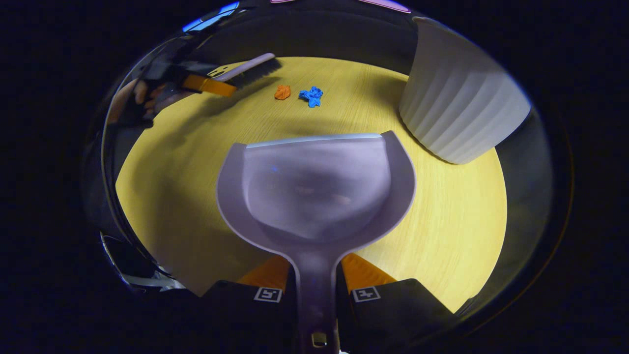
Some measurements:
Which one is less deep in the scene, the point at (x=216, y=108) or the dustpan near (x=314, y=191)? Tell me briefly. The dustpan near (x=314, y=191).
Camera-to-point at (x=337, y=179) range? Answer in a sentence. That's 17.8 cm.
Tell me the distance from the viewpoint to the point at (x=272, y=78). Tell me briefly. Approximately 31.6 cm.
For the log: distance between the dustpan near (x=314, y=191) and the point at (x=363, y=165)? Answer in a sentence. It's about 6.7 cm.
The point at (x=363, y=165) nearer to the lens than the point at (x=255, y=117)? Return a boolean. True
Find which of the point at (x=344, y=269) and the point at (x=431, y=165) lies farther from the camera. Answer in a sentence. The more distant is the point at (x=431, y=165).
